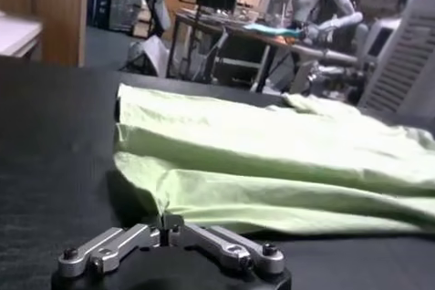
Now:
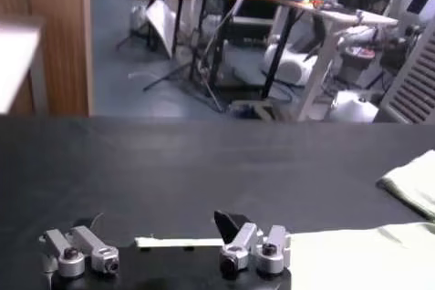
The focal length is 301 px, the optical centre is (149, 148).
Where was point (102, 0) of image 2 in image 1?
[104, 35]
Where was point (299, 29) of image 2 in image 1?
[281, 72]
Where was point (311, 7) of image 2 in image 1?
[284, 43]
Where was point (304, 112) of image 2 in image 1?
hidden
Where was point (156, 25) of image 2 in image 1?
[150, 57]
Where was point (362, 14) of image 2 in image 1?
[327, 50]
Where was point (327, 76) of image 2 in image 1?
hidden
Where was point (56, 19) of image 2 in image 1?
[56, 20]
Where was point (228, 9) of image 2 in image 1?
[214, 43]
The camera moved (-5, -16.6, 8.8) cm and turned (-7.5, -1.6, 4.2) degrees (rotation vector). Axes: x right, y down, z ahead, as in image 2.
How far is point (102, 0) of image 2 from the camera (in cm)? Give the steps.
In image 1: (104, 35)
Lens distortion: small
Without the rotation = (104, 35) rotated by (7.5, 1.6, -4.2) degrees = (100, -8)
Parallax in y = -8 − 0 = -8 px, too small to triangulate
Depth by eye ≈ 495.0 cm
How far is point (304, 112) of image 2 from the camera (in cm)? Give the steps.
In image 1: hidden, so can't triangulate
Depth by eye ≈ 175.0 cm
